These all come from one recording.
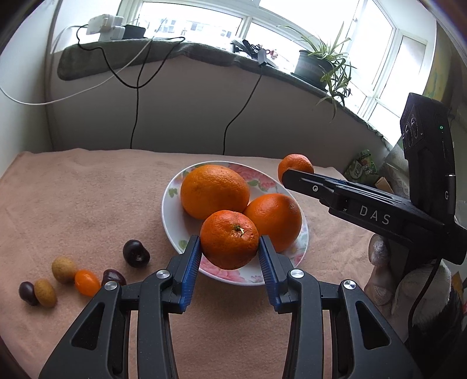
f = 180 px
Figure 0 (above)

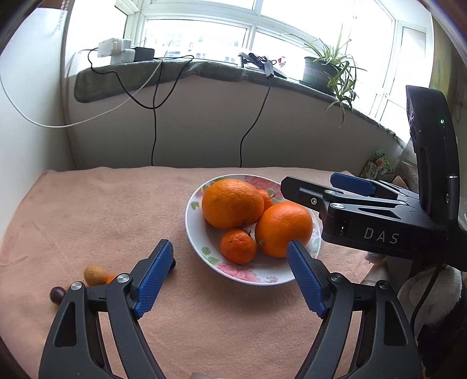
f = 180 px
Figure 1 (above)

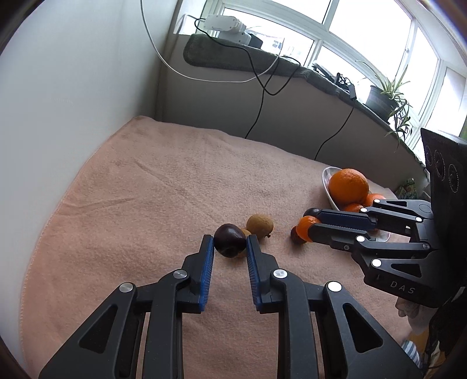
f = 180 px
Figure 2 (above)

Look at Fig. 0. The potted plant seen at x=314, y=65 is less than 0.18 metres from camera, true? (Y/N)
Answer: N
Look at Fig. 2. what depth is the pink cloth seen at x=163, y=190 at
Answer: about 0.198 metres
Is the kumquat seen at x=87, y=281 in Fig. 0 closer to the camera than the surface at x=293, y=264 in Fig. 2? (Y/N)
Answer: Y
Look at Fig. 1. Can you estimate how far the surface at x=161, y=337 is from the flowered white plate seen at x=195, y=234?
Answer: about 0.119 metres
